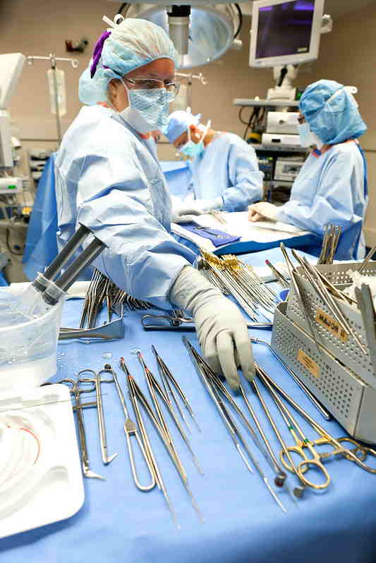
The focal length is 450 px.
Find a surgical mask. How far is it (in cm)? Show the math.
Pixel: (147, 108)
Opposite edges: (123, 119), (173, 96)
Size in pixels = √((173 − 123)² + (119 − 96)²) = 55 px
True size ≈ 11.6 cm
Distance from the camera = focal length × true size / size in pixels = 450 × 11.6 / 55 = 94.9 cm
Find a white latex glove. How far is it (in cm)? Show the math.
Pixel: (216, 326)
Opposite edges: (182, 270), (248, 380)
Size in pixels = √((248 − 182)² + (380 − 270)²) = 128 px
True size ≈ 19.0 cm
Distance from the camera = focal length × true size / size in pixels = 450 × 19.0 / 128 = 66.8 cm
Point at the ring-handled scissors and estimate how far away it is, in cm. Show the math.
Pixel: (299, 443)
Opposite edges: (258, 367), (320, 488)
Size in pixels = √((320 − 258)² + (488 − 367)²) = 136 px
True size ≈ 15.9 cm
Distance from the camera = focal length × true size / size in pixels = 450 × 15.9 / 136 = 52.6 cm
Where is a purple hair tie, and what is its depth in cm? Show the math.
Pixel: (98, 51)
Opposite edges: (90, 75), (106, 31)
Size in pixels = √((106 − 90)² + (75 − 31)²) = 47 px
True size ≈ 10.1 cm
Distance from the camera = focal length × true size / size in pixels = 450 × 10.1 / 47 = 96.7 cm
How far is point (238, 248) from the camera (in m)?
1.234
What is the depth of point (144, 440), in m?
0.529
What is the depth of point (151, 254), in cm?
73.4
